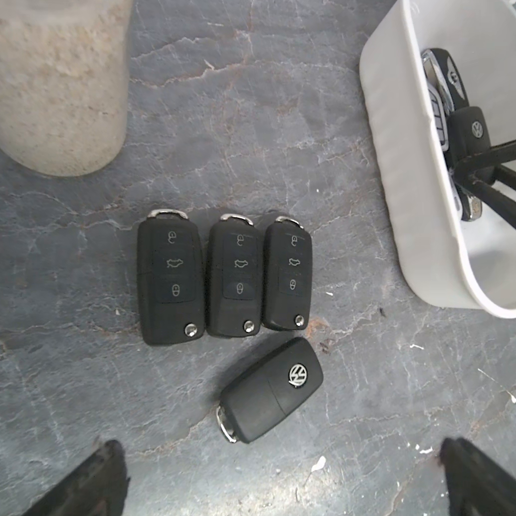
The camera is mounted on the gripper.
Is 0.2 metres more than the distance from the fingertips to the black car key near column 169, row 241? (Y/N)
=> Y
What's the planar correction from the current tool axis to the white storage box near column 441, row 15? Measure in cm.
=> Right: 13.5 centimetres, then up: 13.7 centimetres
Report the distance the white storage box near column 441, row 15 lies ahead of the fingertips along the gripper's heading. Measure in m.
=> About 0.282 metres
